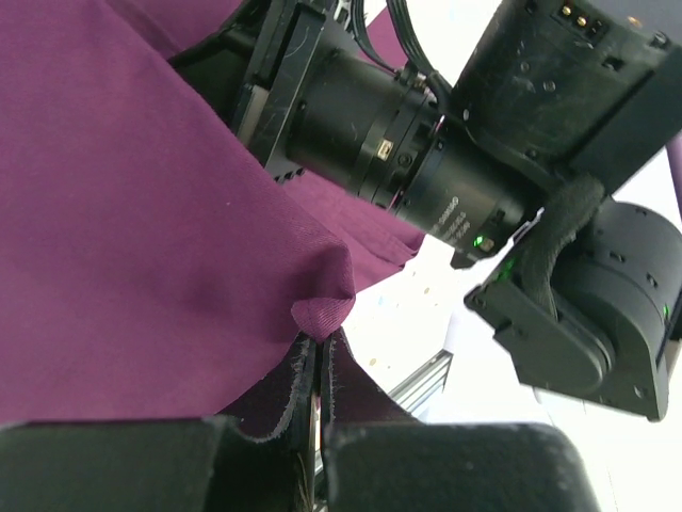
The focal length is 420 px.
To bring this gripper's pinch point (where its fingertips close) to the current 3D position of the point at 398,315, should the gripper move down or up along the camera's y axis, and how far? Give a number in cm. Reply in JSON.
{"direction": "down", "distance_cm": 5.3}

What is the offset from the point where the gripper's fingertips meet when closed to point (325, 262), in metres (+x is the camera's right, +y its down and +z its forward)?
(0.000, -0.023, 0.002)

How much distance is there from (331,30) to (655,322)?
166mm

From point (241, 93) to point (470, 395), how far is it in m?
0.774

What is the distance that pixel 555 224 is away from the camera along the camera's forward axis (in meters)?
0.149

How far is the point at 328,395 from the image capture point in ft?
0.277

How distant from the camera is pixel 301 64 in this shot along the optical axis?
0.523 feet

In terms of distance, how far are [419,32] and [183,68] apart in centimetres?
28.1

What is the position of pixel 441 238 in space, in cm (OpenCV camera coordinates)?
(4.3, -1.0, 19.0)

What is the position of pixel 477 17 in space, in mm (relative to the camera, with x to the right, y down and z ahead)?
(147, -272, 463)

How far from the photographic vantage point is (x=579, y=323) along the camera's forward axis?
0.153 m

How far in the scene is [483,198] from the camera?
0.170 meters

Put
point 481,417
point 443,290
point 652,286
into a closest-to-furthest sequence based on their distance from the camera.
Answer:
point 652,286 → point 443,290 → point 481,417

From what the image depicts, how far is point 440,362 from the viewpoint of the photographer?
31.22 inches

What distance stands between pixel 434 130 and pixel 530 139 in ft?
0.134

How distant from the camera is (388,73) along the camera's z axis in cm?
17.9

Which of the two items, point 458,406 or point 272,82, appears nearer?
point 272,82

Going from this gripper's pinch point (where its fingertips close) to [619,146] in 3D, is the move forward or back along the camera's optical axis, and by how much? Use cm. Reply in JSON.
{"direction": "back", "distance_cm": 1.8}

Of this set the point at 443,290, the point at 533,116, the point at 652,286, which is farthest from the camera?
the point at 443,290

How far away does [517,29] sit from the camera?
0.122 m

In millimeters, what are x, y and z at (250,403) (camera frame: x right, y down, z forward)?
(-19, 28, 79)

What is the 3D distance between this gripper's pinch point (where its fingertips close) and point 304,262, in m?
0.025

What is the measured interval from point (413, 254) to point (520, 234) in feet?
1.007

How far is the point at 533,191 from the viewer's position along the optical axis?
16.6 centimetres

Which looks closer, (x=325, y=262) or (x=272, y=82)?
(x=325, y=262)

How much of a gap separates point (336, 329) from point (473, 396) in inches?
29.81

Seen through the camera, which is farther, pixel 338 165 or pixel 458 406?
pixel 458 406
